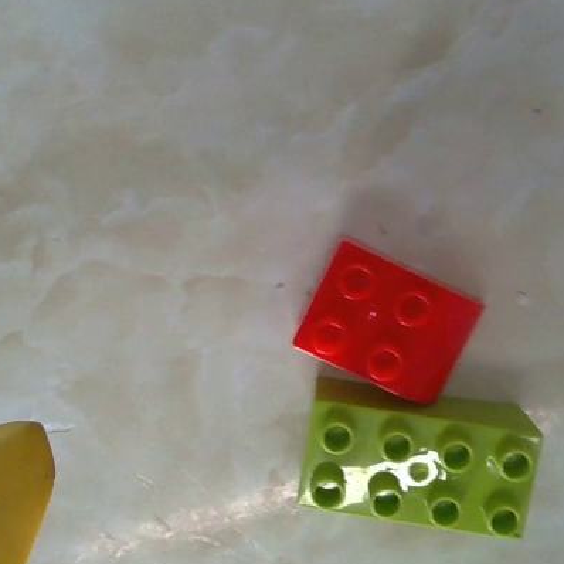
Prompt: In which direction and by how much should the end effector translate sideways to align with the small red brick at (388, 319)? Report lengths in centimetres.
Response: 1.6 cm right

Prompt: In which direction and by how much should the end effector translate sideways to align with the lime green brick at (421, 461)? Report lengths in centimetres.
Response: 2.6 cm right

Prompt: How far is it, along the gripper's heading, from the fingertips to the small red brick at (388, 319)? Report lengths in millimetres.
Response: 54 mm

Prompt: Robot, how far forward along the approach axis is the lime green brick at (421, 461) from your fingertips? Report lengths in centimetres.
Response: 4.0 cm

